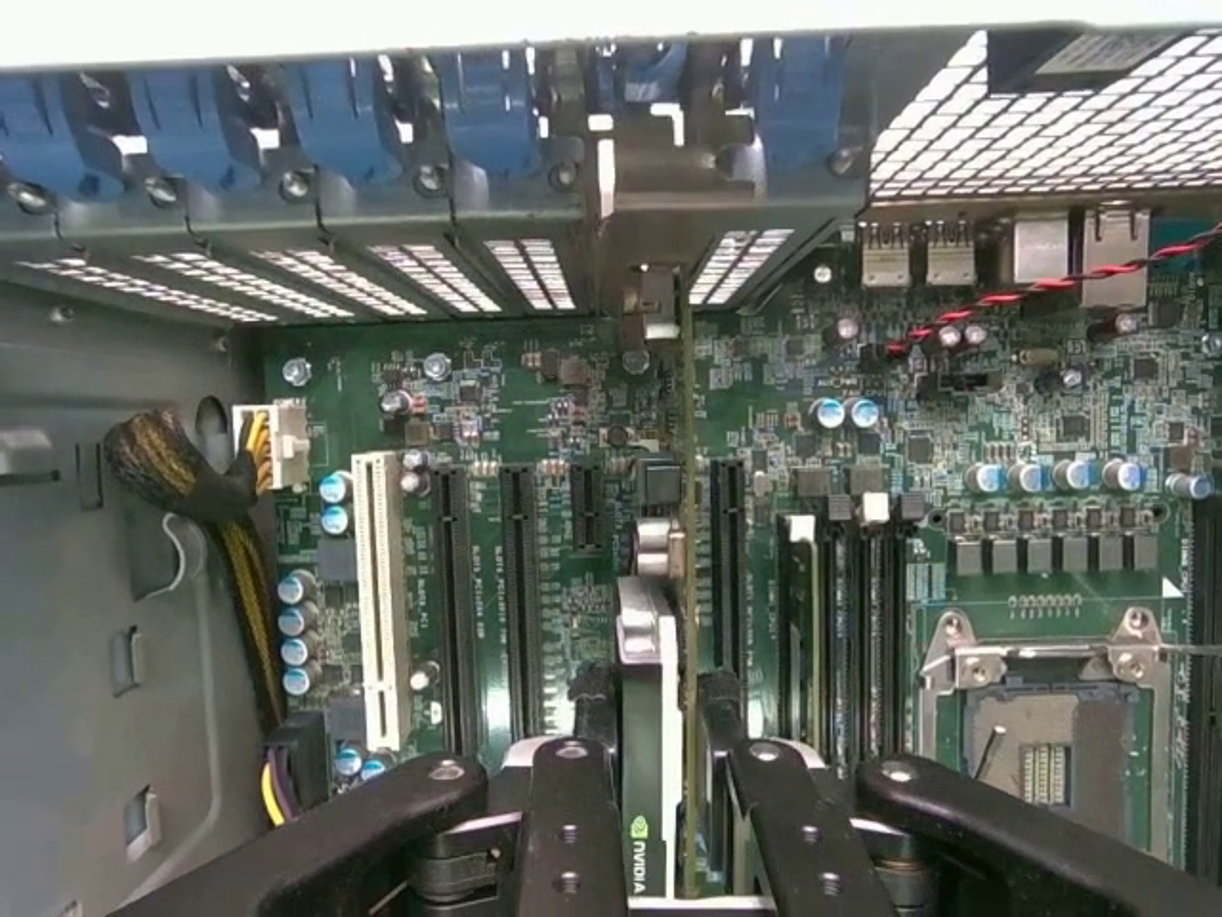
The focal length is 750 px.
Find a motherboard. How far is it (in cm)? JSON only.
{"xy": [944, 549], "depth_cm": 22.4}
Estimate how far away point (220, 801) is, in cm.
20.5
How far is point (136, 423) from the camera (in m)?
0.159
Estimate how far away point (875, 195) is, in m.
0.182
